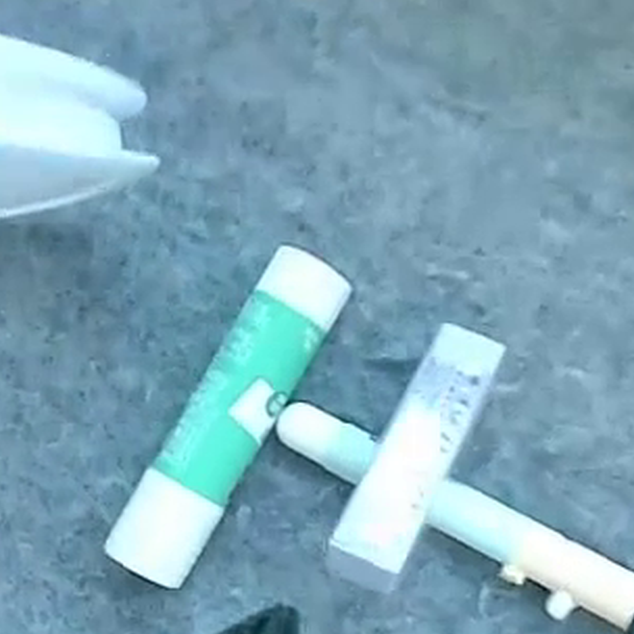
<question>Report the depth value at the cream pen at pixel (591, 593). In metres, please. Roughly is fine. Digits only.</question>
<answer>0.20</answer>
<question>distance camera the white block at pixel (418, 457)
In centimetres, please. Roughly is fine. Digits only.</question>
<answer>19</answer>
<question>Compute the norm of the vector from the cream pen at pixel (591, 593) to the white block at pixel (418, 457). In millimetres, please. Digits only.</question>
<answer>49</answer>
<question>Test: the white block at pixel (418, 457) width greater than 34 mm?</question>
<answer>no</answer>
